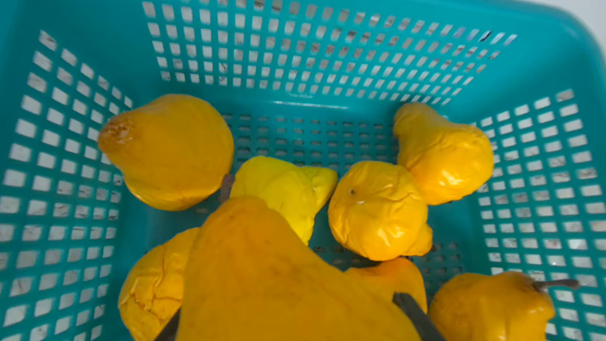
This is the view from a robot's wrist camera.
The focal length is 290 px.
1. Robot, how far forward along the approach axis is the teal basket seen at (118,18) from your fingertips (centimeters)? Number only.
11.8
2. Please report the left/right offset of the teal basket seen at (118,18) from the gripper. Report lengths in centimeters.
9.9 left
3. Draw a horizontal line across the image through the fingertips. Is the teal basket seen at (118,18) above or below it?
above
